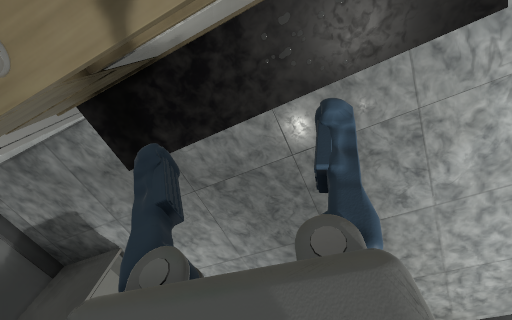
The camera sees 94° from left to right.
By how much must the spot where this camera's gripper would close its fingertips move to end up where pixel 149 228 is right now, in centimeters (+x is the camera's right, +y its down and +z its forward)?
(-3.1, 3.5, -3.7)

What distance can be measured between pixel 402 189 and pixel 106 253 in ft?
6.387

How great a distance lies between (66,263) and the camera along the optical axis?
71.07 inches

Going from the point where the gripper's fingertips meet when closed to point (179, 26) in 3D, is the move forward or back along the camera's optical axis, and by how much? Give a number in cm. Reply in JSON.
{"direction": "forward", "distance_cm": 28.5}

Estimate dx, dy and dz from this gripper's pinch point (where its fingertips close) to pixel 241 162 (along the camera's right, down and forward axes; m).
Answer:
(-0.070, 0.024, 1.155)

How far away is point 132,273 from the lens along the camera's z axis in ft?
0.235

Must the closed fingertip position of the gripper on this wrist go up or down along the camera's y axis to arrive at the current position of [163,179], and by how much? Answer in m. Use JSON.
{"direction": "down", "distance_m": 0.019}

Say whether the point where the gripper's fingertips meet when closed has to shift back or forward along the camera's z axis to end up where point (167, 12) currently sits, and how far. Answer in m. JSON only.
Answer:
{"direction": "forward", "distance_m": 0.143}

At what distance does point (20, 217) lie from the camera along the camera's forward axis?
1.594m

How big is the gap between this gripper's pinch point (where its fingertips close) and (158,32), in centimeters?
34.5

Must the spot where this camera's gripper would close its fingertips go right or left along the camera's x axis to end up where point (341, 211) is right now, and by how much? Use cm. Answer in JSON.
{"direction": "right", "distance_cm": 3.2}

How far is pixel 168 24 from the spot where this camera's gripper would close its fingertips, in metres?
0.339

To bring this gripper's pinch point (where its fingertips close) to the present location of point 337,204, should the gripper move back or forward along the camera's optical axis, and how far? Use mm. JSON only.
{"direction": "back", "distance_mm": 49}

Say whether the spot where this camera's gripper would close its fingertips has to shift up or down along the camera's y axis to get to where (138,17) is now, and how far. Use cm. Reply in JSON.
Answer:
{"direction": "up", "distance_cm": 14.7}

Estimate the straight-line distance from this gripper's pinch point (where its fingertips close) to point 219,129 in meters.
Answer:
0.652

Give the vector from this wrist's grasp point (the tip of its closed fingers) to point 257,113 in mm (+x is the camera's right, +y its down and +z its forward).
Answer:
(12, -129, 603)

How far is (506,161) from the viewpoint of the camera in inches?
46.31

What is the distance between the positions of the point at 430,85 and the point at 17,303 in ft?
8.580

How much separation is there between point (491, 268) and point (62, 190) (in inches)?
107.11

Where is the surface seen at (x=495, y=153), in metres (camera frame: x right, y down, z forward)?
(1.152, -0.031, 1.160)
